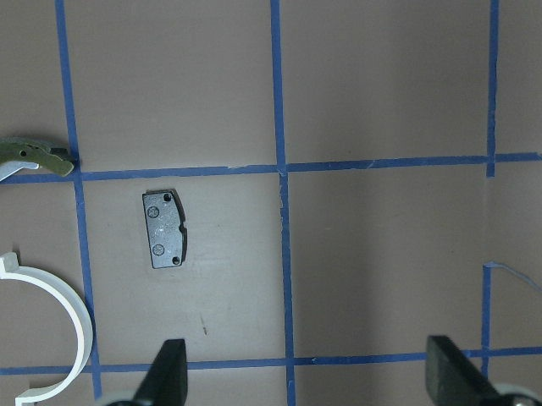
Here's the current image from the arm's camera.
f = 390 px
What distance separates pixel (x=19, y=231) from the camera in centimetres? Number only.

46.6

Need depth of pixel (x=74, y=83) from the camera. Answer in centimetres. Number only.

44.5

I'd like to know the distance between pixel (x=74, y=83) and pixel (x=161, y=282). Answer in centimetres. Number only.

25.1

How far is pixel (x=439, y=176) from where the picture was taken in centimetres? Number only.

45.7

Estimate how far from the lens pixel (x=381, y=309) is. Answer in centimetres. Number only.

47.7

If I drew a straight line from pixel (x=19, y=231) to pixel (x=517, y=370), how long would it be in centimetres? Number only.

63.1

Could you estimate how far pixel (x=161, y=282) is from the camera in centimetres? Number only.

47.3

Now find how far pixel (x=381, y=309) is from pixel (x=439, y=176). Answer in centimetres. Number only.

17.3

